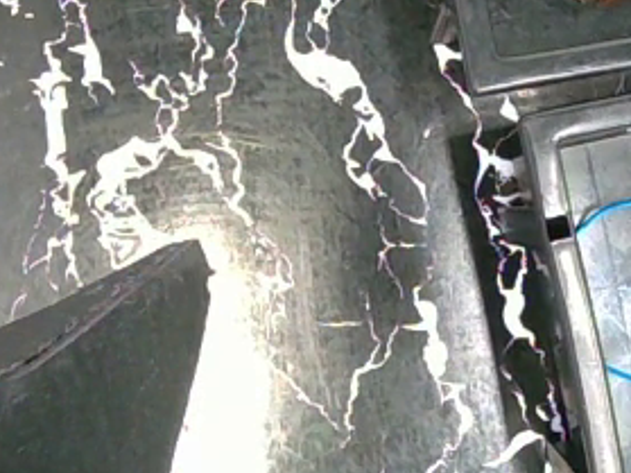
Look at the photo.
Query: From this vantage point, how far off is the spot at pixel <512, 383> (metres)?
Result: 0.332
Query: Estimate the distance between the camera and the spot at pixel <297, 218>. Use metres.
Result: 0.335
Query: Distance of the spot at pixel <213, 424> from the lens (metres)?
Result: 0.339
